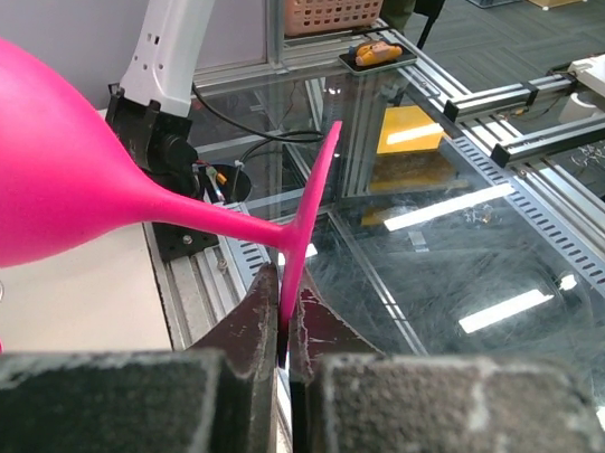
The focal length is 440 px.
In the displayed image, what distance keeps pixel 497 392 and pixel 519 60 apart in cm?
313.4

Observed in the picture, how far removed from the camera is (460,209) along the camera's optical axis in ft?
1.911

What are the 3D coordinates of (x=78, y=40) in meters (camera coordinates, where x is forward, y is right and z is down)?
(0.667, -0.353, -0.293)

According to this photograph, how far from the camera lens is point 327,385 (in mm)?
34

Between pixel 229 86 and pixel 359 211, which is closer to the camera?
pixel 359 211

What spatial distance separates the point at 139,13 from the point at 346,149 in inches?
15.54

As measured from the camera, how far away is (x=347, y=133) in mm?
683

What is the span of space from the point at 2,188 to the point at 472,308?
1.537 ft

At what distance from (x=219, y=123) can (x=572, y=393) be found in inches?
27.28

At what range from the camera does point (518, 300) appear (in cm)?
49.3

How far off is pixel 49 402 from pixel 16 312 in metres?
0.518

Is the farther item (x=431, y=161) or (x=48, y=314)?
(x=431, y=161)

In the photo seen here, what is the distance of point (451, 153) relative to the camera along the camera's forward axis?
25.96 inches

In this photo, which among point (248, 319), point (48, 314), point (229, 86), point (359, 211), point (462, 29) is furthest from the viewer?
point (462, 29)

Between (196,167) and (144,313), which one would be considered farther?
(196,167)

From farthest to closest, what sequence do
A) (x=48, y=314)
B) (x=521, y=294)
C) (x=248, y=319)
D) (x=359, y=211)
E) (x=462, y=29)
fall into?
(x=462, y=29) > (x=359, y=211) > (x=521, y=294) > (x=48, y=314) > (x=248, y=319)

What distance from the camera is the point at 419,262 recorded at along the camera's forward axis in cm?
52.2

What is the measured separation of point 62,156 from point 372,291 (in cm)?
41.3

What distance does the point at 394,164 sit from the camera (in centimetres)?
63.8

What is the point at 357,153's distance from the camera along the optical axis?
650 millimetres

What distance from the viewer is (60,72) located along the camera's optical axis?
68.9 cm

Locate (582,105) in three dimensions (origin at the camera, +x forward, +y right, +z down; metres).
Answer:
(0.741, 0.474, -0.205)

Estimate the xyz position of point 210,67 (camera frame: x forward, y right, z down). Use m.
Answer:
(0.786, -0.168, -0.290)
